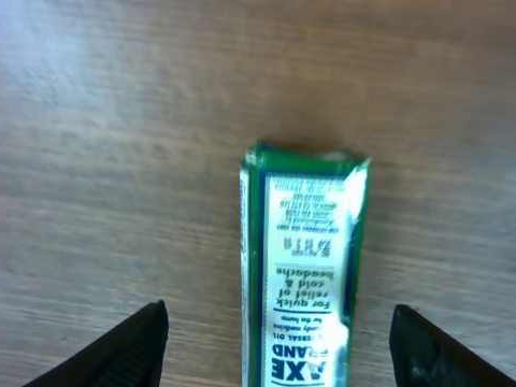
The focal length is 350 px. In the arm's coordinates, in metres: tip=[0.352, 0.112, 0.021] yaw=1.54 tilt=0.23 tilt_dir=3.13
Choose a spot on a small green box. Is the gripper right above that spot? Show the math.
Small green box: at (302, 257)
Going straight down, the gripper lands at: (277, 312)
Gap right in the image ~ 0.007 m
Gap up in the image ~ 0.016 m
Image right, in the arm's axes = (cos(yaw), sin(yaw)) = (cos(1.54), sin(1.54)) = (0.031, 1.000)
Image up, in the arm's axes = (-sin(yaw), cos(yaw)) = (-1.000, 0.031)
Move = gap right * image right + gap up * image up = 0.007 * (0.031, 1.000) + 0.016 * (-1.000, 0.031) = (-0.016, 0.007) m
Target = tip + move = (0.352, 0.112) + (-0.016, 0.007) = (0.336, 0.119) m
Distance to move = sqrt((-0.016)**2 + 0.007**2) = 0.017 m
Lined up (within 0.02 m)? 0.017 < 0.02, so yes
